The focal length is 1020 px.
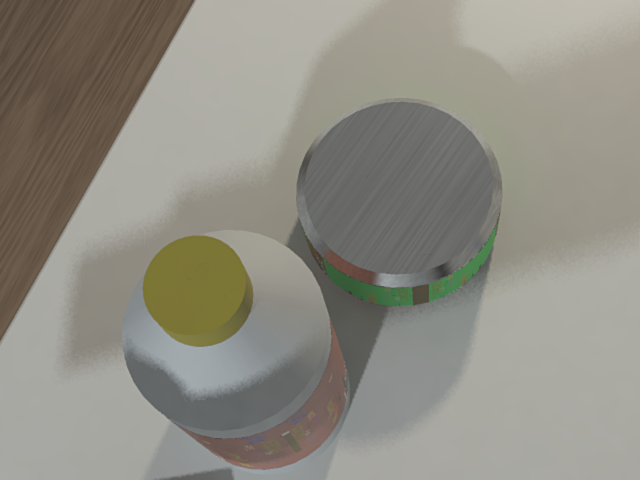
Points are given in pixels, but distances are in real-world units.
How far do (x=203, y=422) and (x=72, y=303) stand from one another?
0.153 metres

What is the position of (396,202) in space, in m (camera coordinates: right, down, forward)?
(0.031, -0.015, 0.413)

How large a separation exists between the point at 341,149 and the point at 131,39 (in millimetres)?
1119

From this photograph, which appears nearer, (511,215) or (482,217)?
(482,217)

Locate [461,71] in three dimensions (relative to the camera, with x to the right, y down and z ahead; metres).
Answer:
(0.065, -0.078, 0.471)

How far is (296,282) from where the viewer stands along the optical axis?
0.325m

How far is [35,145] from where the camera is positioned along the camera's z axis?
1.431 metres

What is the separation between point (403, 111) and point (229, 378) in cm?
16.5

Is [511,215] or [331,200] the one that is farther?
[511,215]

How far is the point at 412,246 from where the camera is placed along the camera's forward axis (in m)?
0.406

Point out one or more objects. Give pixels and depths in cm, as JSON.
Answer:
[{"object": "bottle", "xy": [238, 350], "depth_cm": 30.4}]

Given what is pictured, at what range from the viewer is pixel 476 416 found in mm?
415

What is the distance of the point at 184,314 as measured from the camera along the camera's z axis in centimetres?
28.7

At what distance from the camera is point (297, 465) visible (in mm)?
408

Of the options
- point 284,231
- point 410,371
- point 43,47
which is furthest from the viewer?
point 43,47

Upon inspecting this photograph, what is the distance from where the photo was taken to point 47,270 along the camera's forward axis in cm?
45.7

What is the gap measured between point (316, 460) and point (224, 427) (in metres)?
0.105

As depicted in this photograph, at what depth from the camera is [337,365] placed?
366 mm
